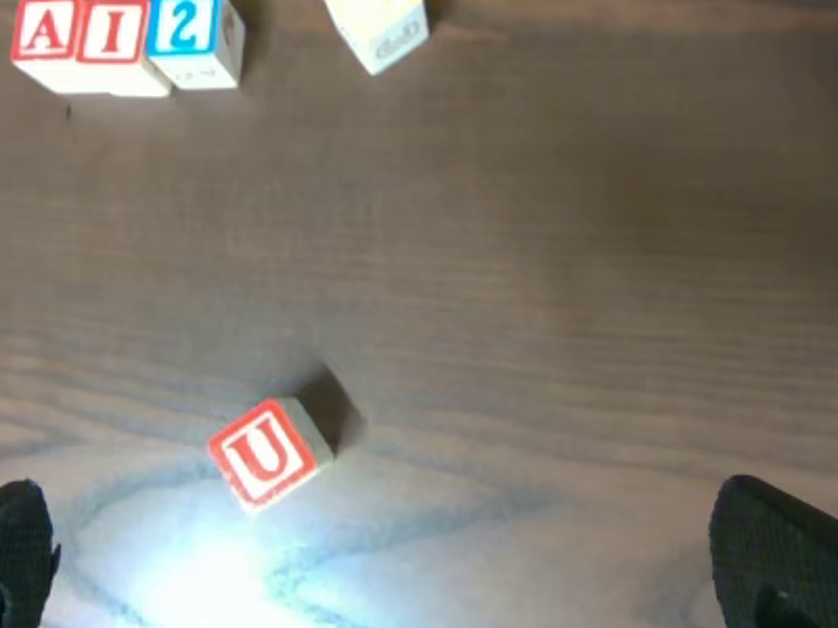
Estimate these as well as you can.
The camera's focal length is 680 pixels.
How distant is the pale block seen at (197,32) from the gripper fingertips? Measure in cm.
23.1 centimeters
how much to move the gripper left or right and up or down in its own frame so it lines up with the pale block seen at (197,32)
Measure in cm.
left: 7.0 centimeters; up: 5.0 centimeters
